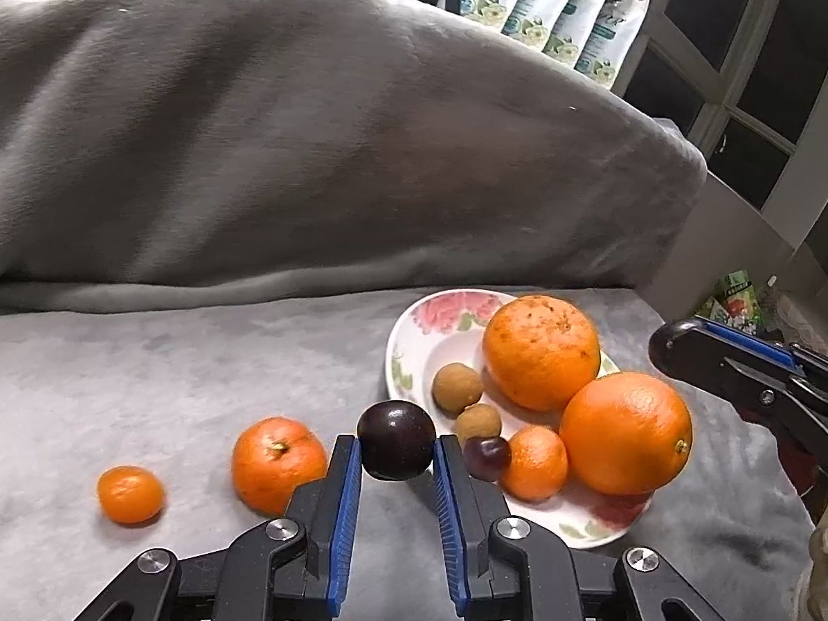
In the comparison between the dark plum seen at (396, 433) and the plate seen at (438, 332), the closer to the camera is the dark plum.
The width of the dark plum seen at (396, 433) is 2.2 cm.
